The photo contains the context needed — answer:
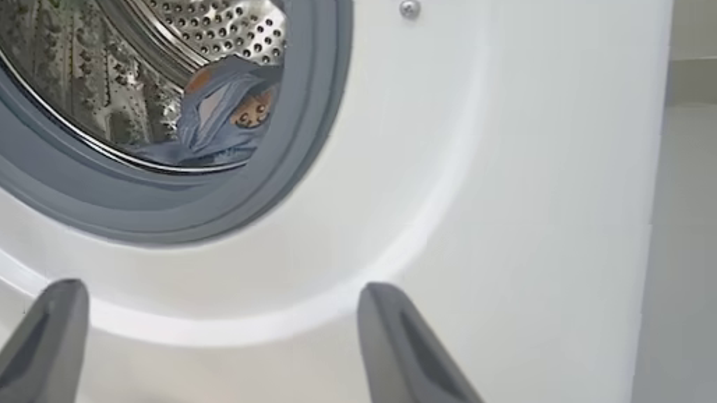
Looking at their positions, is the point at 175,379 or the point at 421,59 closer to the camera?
the point at 421,59

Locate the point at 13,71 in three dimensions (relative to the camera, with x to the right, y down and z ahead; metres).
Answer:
(-0.271, -0.105, 0.503)

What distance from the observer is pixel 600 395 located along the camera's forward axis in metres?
0.40

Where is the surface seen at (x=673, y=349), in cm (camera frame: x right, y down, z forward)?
(29.5, 14.4, 72.4)

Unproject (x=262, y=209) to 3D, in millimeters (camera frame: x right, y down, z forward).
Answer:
(-58, 5, 411)

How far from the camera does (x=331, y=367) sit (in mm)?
444

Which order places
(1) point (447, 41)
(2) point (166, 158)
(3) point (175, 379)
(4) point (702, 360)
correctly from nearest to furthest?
(1) point (447, 41)
(3) point (175, 379)
(2) point (166, 158)
(4) point (702, 360)

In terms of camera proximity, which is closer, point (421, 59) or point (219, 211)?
point (421, 59)

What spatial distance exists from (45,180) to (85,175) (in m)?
0.03

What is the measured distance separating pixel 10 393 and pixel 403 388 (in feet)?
0.16

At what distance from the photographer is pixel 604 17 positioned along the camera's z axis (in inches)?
11.40

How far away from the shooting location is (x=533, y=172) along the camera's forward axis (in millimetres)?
333

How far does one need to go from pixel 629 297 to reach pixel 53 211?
14.32 inches

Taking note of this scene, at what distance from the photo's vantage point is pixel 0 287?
502 millimetres

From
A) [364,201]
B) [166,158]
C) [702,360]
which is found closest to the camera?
[364,201]

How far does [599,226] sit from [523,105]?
0.226 ft

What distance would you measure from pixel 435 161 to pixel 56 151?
294 millimetres

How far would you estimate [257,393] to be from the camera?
19.10 inches

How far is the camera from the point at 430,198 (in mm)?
370

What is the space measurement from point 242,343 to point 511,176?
218 millimetres

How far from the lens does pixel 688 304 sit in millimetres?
775

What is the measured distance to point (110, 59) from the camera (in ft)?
2.31

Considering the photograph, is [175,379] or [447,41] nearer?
[447,41]
